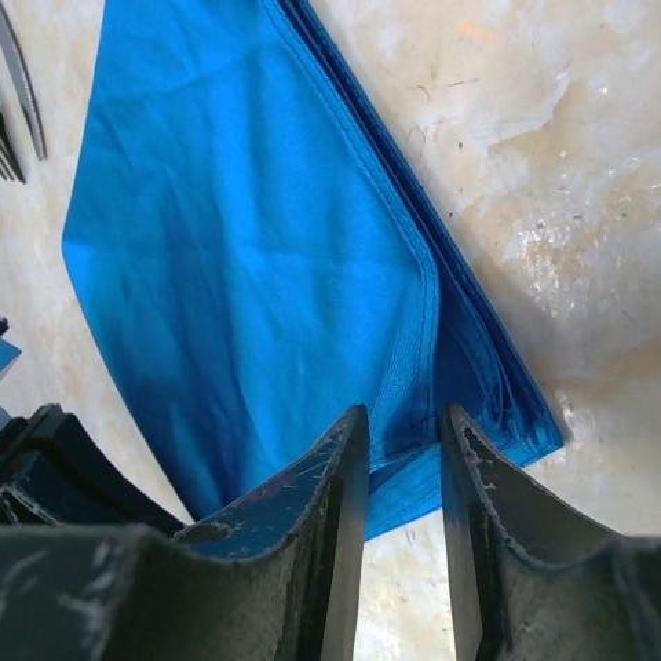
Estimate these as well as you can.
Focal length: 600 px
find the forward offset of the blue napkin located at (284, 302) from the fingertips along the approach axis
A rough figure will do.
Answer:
Roughly 8 cm ahead of the tips.
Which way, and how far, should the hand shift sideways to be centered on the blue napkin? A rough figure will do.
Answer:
Close to 5 cm to the left.
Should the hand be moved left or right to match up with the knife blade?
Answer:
left
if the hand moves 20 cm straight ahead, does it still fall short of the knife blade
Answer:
yes
